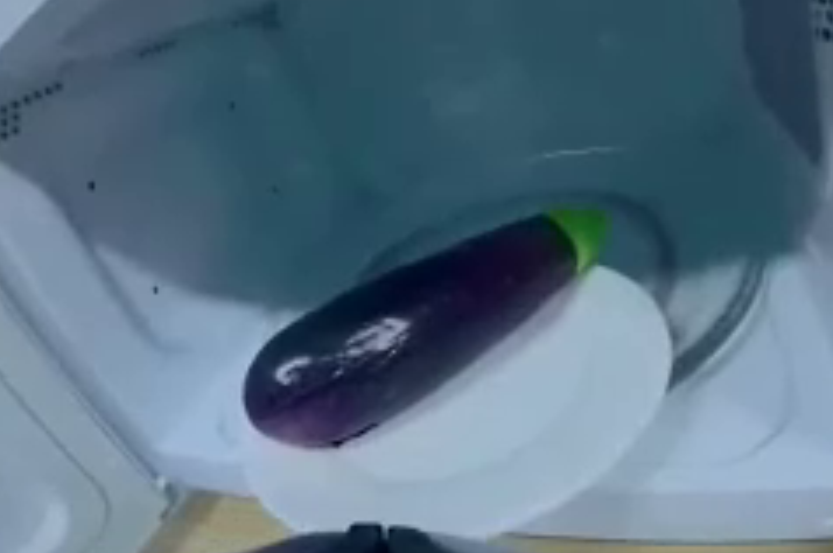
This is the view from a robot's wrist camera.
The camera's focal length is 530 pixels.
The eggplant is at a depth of 17.2 centimeters.
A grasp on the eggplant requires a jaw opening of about 4.1 centimeters.
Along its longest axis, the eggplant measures 15.5 centimeters.
